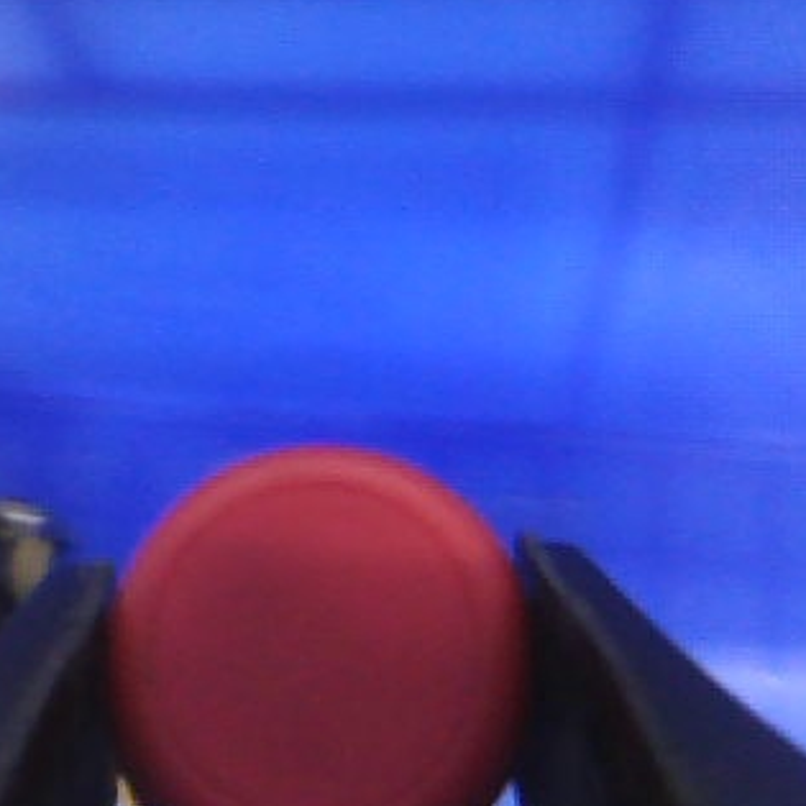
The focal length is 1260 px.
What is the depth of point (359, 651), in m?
0.101
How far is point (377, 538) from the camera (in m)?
0.105
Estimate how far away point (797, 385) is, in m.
0.226
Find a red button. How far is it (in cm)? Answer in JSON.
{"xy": [318, 620], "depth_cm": 10.2}
